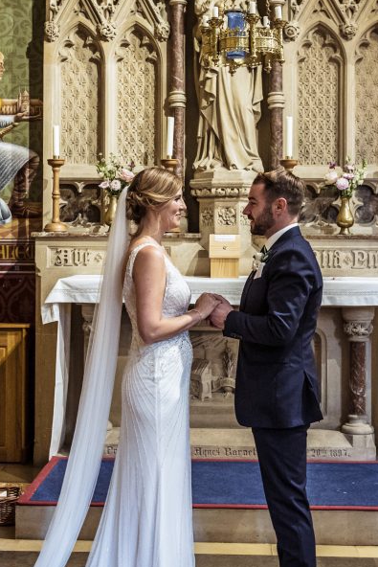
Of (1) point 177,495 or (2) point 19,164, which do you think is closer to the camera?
(1) point 177,495

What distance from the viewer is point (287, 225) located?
376cm

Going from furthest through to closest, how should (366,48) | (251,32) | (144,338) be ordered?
(366,48), (251,32), (144,338)

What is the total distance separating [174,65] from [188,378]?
350 centimetres

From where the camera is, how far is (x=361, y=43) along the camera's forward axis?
6.87 meters

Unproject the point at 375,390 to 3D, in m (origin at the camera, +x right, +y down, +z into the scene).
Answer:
(1.33, 0.76, 6.56)

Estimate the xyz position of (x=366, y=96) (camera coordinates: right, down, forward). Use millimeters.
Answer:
(1366, -1434, 6897)

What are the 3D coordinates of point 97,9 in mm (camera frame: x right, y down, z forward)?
(-696, -2075, 6767)

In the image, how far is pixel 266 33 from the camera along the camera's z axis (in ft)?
18.6

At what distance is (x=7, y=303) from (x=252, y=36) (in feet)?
9.23

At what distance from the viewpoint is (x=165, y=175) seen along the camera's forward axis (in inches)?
150

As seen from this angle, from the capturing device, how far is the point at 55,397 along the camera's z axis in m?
5.99

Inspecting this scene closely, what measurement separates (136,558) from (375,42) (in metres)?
4.53

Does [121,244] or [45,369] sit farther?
[45,369]

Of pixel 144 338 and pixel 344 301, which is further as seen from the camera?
pixel 344 301

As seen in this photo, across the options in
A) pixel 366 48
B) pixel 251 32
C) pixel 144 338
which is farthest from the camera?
pixel 366 48

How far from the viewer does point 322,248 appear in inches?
253

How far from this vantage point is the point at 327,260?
643 cm

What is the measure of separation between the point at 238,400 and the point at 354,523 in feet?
4.29

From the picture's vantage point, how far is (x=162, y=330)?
12.5ft

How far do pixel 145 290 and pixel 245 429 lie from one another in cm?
256

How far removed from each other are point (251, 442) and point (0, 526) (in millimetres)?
1741

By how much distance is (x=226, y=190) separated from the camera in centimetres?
650
